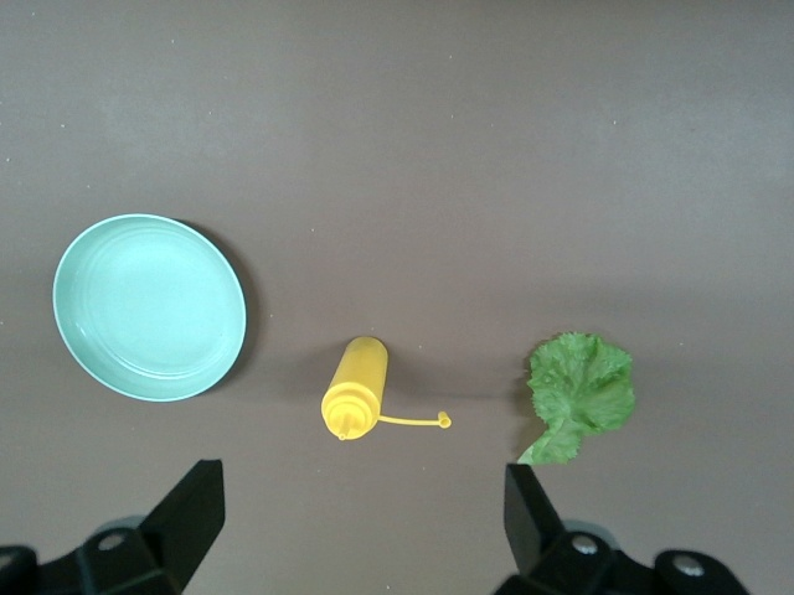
Which direction should a lid resting on the yellow squeeze bottle @ 354,397 be shifted in the image to cover the lettuce @ 579,374 instead, right or left?

right

To put the mint-green plate @ 150,304 dead centre, is aiming the camera a bit more to the left the correct fix?

yes

Setting something down next to the yellow squeeze bottle @ 354,397 but not between the yellow squeeze bottle @ 354,397 and the lettuce @ 579,374, which side of the yellow squeeze bottle @ 354,397 should it go, right or left?

left

